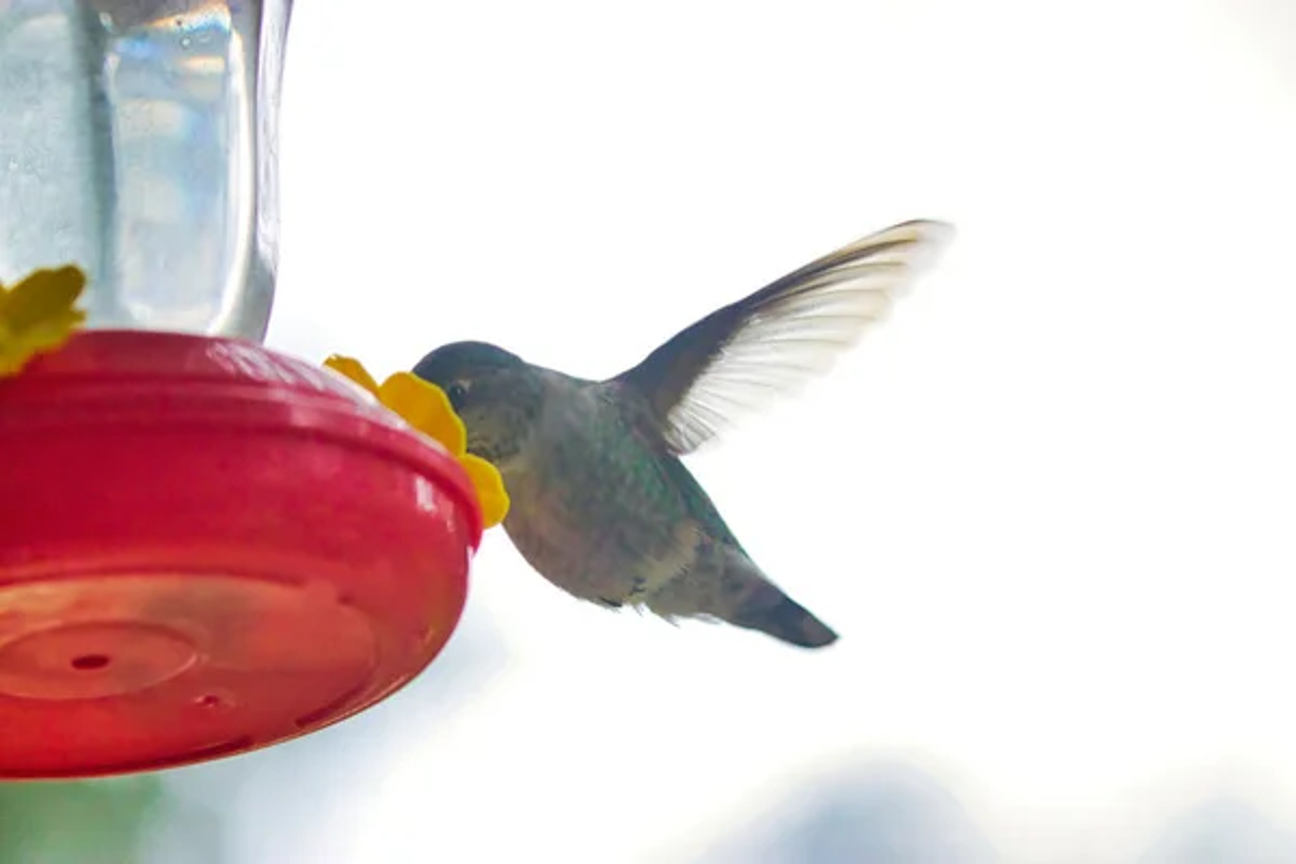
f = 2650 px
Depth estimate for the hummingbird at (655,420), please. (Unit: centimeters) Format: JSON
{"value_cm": 48.4}
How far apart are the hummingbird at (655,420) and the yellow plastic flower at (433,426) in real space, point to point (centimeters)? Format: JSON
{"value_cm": 14.9}
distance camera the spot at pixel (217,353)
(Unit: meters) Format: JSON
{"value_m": 0.309}
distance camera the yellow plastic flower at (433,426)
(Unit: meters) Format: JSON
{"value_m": 0.338}
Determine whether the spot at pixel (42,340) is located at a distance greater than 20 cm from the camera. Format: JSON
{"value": true}
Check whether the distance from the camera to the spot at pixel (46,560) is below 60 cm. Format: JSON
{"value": true}
